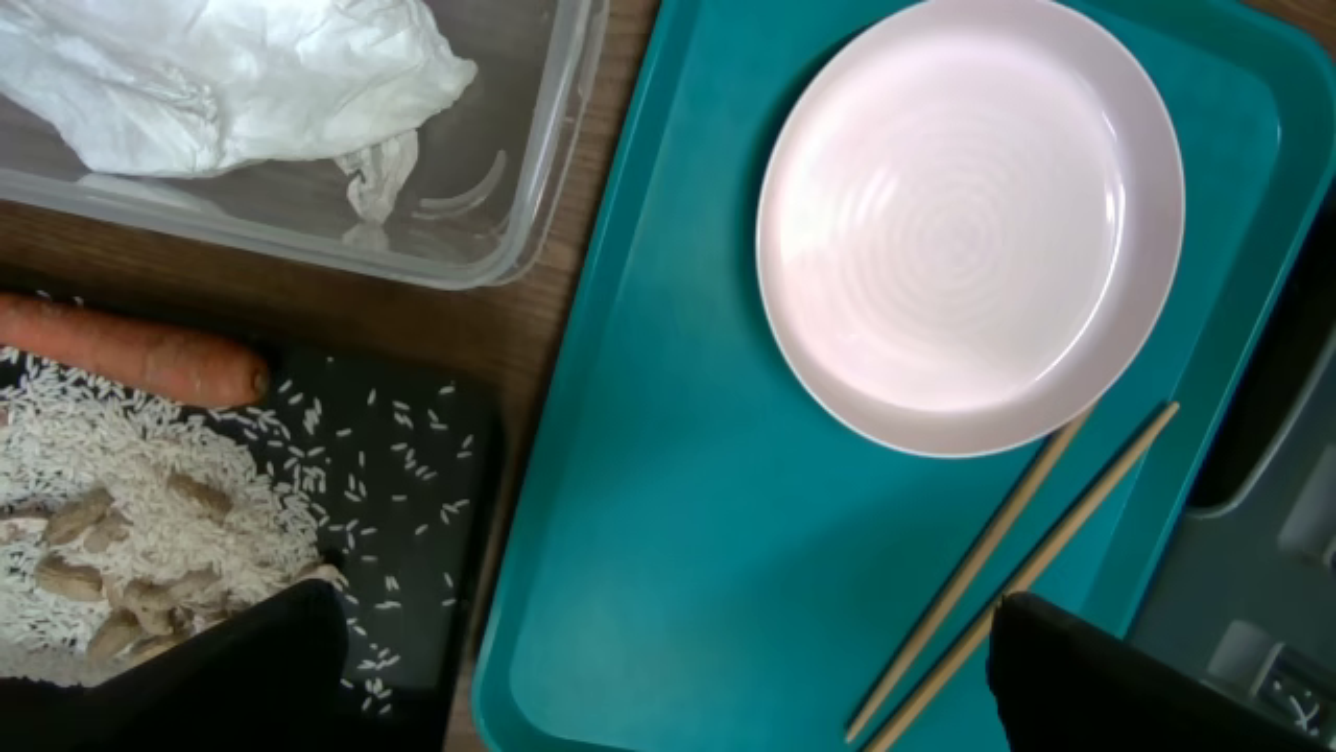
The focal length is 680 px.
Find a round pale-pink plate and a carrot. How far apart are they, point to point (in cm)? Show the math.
Round pale-pink plate: at (971, 218), depth ~ 29.2 cm
Carrot: at (174, 362), depth ~ 24.3 cm
Gap across the image ~ 31.6 cm
Depth gap = 29.2 - 24.3 = 4.9 cm
Distance = sqrt(gap across the image**2 + depth gap**2) = sqrt(31.6**2 + 4.9**2) = 32.0 cm
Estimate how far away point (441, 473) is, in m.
0.288
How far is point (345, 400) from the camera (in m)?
0.278
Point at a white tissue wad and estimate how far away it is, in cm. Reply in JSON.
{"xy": [182, 86], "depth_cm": 21.7}
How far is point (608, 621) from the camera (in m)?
0.314
